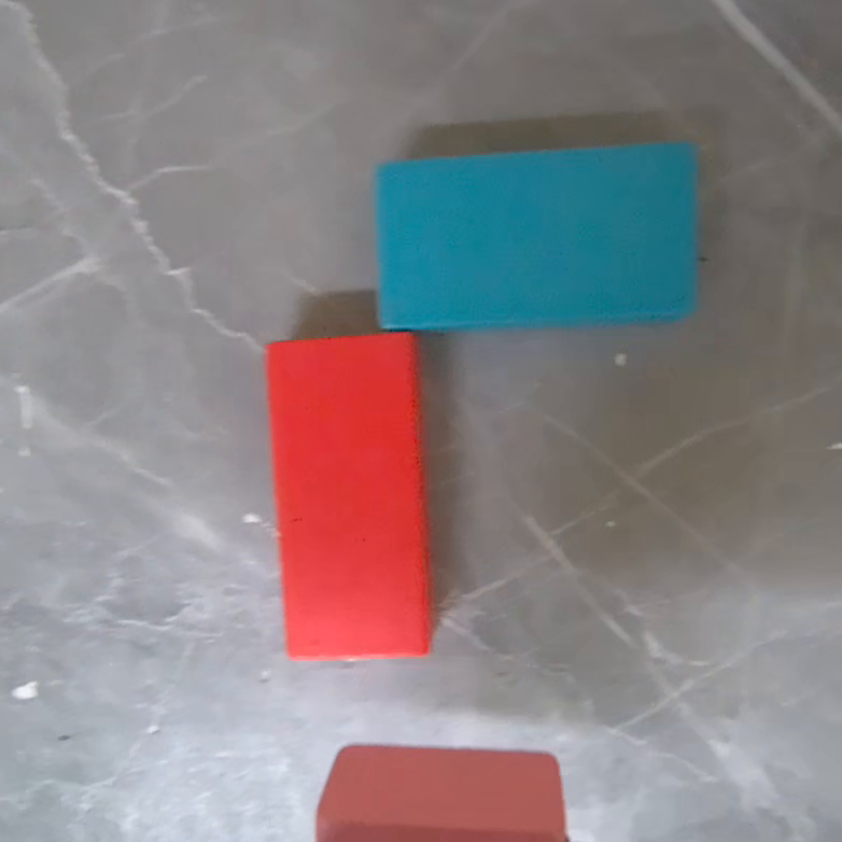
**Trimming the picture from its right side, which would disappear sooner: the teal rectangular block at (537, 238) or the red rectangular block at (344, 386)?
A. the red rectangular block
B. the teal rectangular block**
B

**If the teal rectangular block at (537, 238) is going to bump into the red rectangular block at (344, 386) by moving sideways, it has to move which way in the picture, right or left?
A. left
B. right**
A

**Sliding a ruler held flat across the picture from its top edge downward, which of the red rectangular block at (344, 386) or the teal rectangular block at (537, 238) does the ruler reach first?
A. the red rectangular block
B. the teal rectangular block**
B

